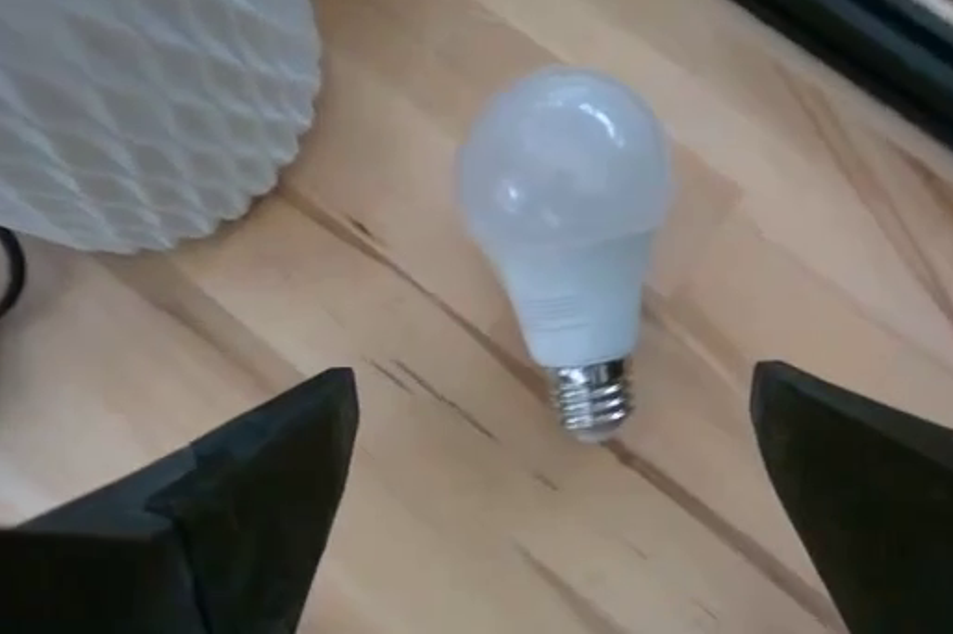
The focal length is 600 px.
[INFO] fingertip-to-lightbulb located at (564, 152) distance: 3 inches.
